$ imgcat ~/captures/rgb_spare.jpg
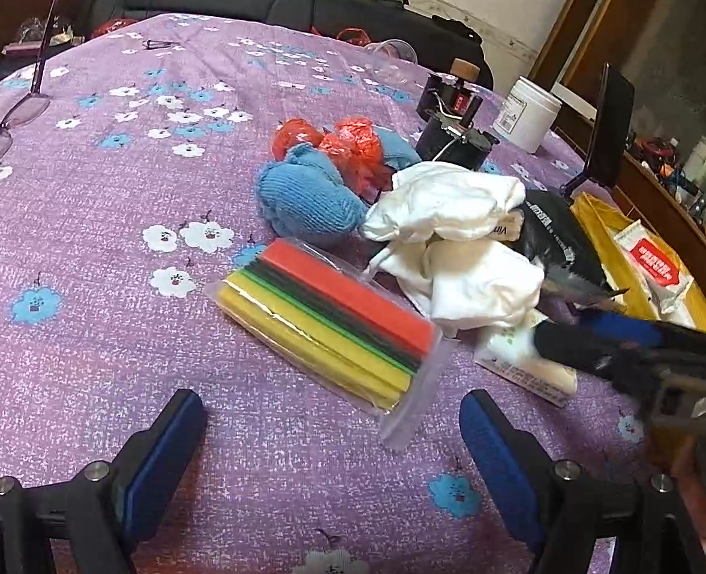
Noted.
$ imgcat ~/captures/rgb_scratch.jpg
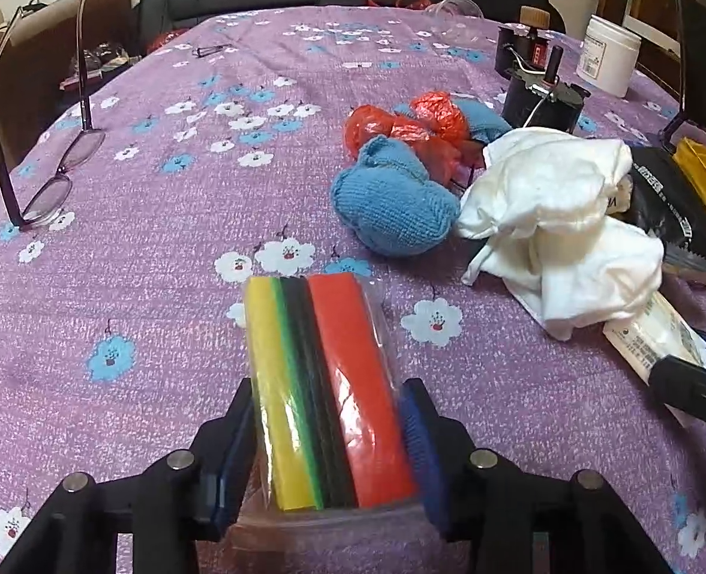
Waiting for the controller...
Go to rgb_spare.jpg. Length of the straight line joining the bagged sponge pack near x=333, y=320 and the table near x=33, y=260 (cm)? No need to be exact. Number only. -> 14
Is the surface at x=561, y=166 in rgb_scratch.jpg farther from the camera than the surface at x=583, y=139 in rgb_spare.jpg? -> nope
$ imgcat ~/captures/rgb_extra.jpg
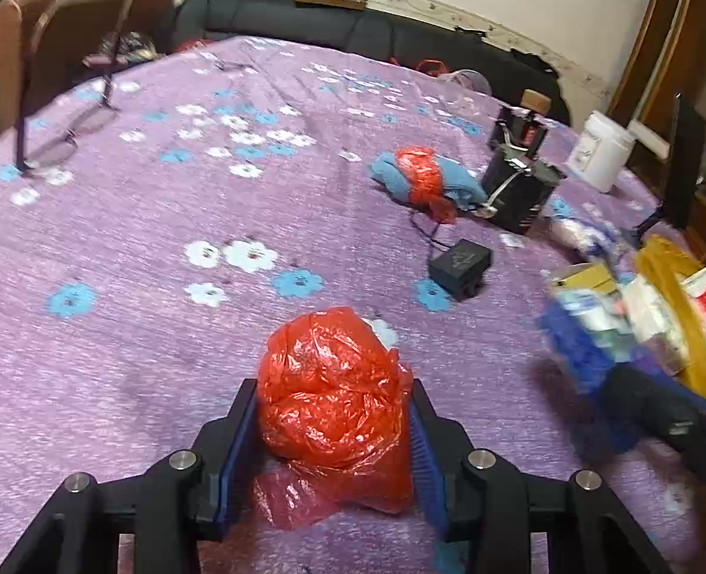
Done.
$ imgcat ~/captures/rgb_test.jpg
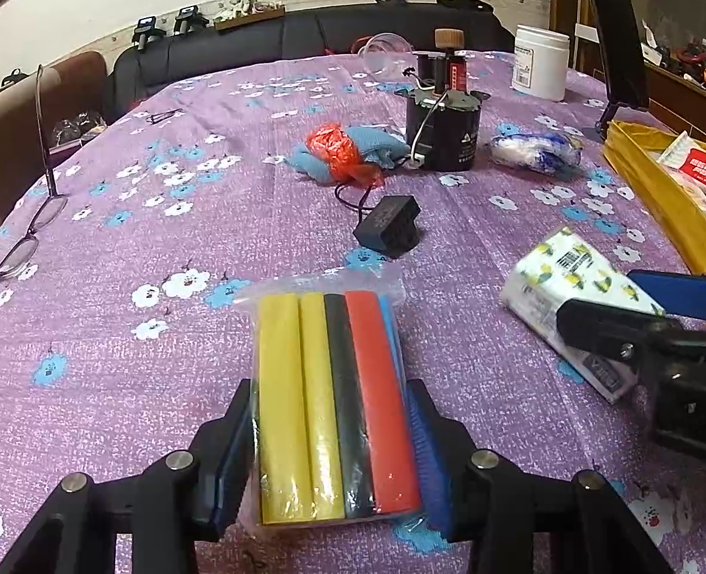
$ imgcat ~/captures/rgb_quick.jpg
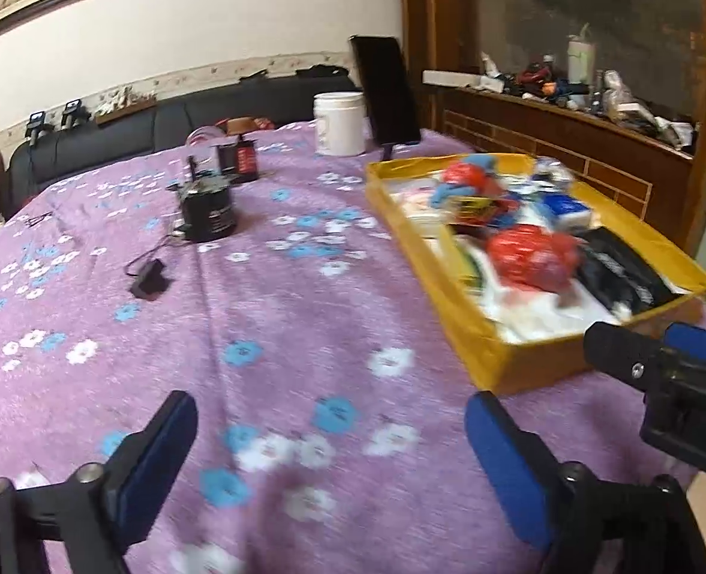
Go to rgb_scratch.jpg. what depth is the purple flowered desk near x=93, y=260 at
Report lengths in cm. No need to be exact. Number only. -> 16
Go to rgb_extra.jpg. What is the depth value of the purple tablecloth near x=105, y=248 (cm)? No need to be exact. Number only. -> 15
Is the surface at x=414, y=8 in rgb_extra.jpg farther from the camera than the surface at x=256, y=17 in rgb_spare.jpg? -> yep
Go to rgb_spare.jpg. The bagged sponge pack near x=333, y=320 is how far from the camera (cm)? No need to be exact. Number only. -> 14
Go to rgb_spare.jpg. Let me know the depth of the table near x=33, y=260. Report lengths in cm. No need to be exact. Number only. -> 12
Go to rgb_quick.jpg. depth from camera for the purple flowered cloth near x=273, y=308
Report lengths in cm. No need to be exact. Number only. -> 26
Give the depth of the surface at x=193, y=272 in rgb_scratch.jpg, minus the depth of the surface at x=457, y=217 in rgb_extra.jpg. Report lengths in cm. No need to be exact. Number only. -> -10
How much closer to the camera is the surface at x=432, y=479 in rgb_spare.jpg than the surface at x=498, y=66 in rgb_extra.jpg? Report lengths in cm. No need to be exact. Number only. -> 120
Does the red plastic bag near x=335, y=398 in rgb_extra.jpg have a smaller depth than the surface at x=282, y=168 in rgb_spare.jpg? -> yep
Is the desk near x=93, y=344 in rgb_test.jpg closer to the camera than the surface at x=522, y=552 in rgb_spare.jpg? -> nope
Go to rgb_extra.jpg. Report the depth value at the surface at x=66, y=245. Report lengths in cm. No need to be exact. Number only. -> 15
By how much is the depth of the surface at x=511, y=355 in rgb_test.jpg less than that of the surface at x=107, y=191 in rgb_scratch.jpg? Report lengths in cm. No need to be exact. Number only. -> 5
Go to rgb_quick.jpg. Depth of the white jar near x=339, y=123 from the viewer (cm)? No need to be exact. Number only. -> 57
